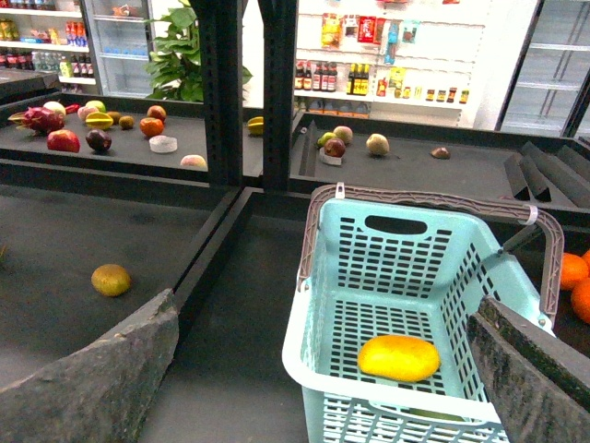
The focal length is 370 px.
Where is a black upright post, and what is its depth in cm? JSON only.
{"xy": [221, 93], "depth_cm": 86.7}
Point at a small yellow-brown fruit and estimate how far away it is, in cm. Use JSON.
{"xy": [110, 280], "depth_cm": 67.4}
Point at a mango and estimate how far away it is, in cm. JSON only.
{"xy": [398, 359], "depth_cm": 51.9}
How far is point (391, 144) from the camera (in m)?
1.580
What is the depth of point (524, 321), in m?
0.087
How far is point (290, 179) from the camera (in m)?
1.019
